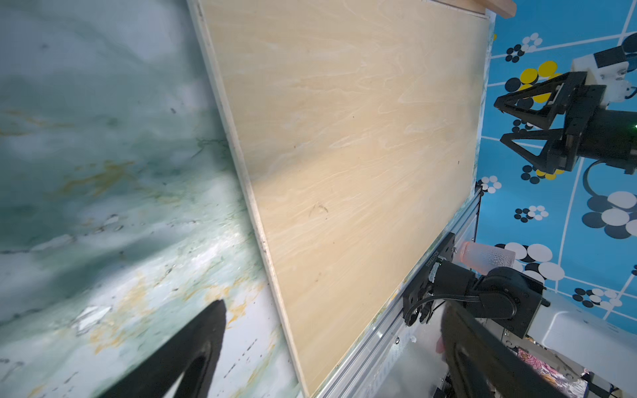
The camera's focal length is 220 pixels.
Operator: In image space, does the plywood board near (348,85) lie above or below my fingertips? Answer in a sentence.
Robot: The plywood board near (348,85) appears above the fingertips in the photo.
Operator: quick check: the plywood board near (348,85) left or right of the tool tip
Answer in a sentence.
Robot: Horizontally, the plywood board near (348,85) is offset from the gripper to the right.
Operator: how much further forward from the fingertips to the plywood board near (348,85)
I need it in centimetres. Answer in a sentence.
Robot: Ignoring sideways offset, the plywood board near (348,85) is ahead of the fingertips along the tool axis by 13 cm.
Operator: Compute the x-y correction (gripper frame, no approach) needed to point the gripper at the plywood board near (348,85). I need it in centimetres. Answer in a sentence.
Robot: The alignment correction needed for the plywood board near (348,85) in gripper coordinates is 2 cm right and 8 cm up.
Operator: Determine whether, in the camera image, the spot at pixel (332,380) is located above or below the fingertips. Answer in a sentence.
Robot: The spot at pixel (332,380) appears below the fingertips in the camera image.
